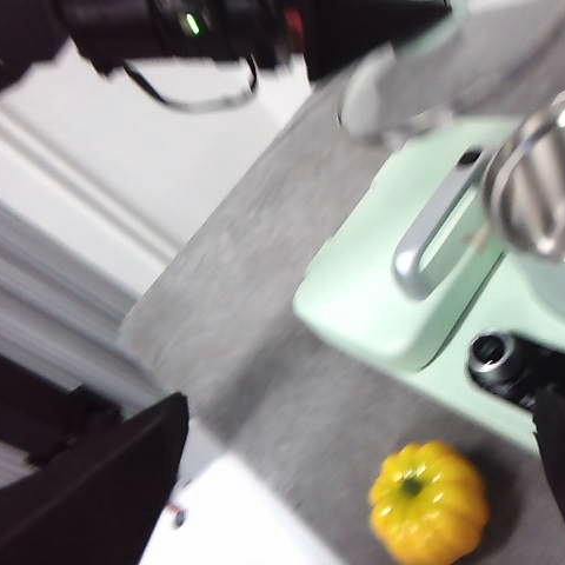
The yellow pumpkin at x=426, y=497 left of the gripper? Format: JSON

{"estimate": false}

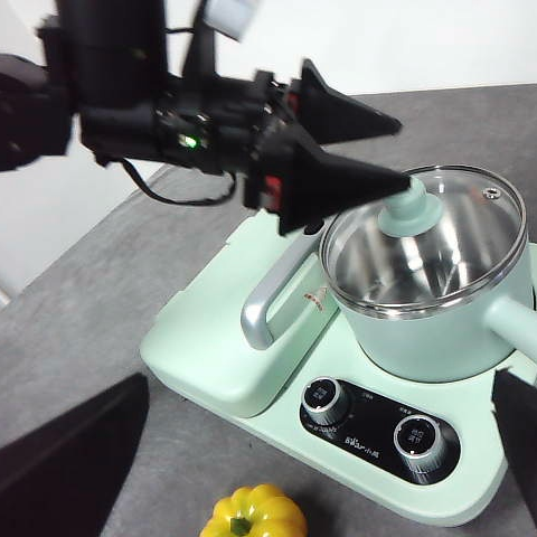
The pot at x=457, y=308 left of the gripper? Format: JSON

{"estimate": false}

